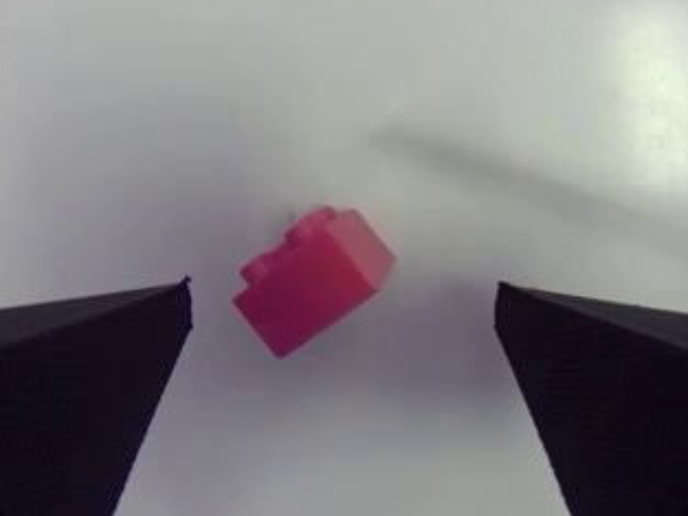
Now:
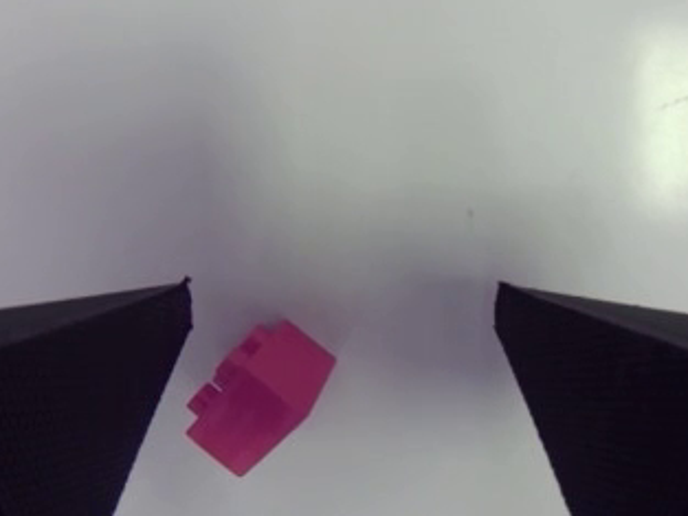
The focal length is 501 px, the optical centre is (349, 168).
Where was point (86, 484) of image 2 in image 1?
on the gripper
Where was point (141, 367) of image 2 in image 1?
on the gripper
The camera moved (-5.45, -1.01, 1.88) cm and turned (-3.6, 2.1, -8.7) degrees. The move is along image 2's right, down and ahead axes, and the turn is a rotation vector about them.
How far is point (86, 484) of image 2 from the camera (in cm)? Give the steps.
Same point in image 1: it moves with the camera, so can't triangulate
Depth by eye ≈ 5.8 cm
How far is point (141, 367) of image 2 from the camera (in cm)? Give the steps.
Same point in image 1: it moves with the camera, so can't triangulate
Depth by eye ≈ 8.0 cm
